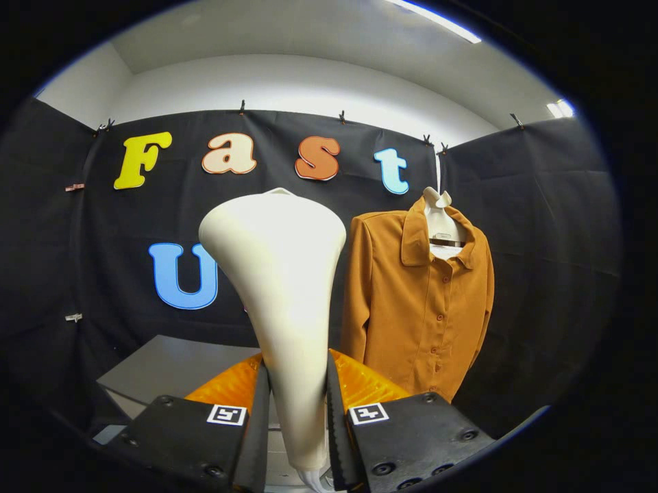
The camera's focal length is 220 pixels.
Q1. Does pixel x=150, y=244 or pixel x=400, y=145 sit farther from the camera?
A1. pixel x=400, y=145

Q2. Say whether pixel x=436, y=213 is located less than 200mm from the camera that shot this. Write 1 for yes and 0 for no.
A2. 0

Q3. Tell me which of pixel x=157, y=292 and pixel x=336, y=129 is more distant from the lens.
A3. pixel x=336, y=129

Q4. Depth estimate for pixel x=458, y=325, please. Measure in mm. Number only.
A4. 430

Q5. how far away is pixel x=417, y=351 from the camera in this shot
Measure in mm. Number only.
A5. 400

